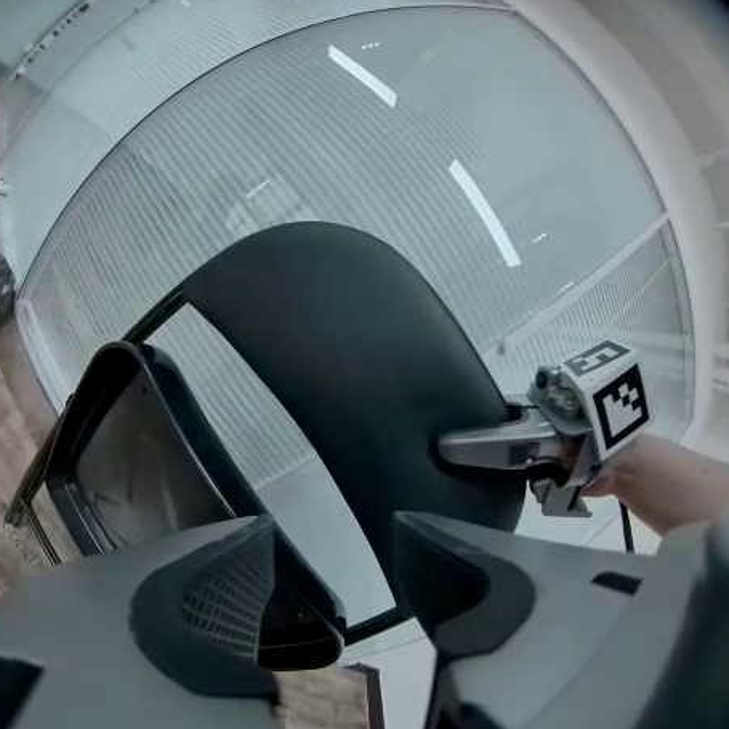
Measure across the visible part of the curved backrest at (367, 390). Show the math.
Real span ≈ 17.8 cm
Edge pixels: (307, 434), (457, 325)
Apparent span = √((457 − 307)² + (434 − 325)²) = 185 px
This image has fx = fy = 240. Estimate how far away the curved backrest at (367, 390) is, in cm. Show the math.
Distance from the camera = focal length × real span ÷ apparent span = 240 × 17.8 ÷ 185 = 23.1 cm
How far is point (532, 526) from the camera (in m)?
0.631
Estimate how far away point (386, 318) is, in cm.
21.0
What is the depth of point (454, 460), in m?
0.206
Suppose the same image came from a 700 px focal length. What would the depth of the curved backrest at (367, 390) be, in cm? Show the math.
Distance from the camera = focal length × real span ÷ apparent span = 700 × 17.8 ÷ 185 = 67.4 cm
